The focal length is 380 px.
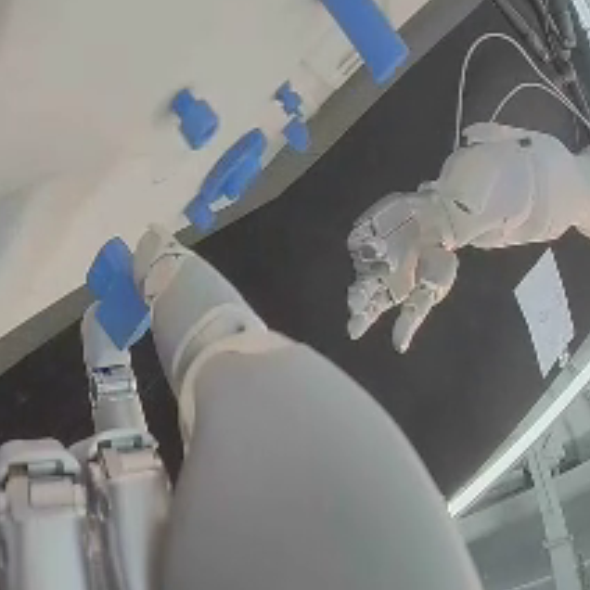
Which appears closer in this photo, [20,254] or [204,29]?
[204,29]

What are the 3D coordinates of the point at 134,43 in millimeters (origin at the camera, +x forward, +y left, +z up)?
(80, 35, 51)

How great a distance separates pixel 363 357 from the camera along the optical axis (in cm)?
117.0

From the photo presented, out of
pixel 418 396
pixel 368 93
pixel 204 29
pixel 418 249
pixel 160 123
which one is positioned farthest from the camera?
pixel 418 396

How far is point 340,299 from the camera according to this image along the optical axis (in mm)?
1129

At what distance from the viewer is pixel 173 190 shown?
250mm

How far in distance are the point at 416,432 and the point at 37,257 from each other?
1.251 metres

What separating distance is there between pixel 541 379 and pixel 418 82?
965 mm

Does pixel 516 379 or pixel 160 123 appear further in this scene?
pixel 516 379

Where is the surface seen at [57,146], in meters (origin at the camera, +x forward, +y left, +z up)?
(0.083, 0.059, 0.034)

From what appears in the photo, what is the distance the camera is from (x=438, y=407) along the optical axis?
1.217 meters

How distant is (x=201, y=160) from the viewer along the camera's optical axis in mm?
244

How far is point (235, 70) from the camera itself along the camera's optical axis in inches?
5.73

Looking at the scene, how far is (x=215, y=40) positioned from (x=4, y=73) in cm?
7.1

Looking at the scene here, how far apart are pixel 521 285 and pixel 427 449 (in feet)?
1.797

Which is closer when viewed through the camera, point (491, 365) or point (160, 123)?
point (160, 123)

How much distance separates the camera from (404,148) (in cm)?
83.9

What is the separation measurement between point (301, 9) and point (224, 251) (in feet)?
3.207

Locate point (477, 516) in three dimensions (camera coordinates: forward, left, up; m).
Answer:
(3.015, -1.739, -1.488)

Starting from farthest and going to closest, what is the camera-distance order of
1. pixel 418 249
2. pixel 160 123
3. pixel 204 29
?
1. pixel 418 249
2. pixel 160 123
3. pixel 204 29

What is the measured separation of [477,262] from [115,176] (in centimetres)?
121.1

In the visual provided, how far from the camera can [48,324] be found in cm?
23.0

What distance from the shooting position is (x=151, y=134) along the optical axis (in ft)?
0.427
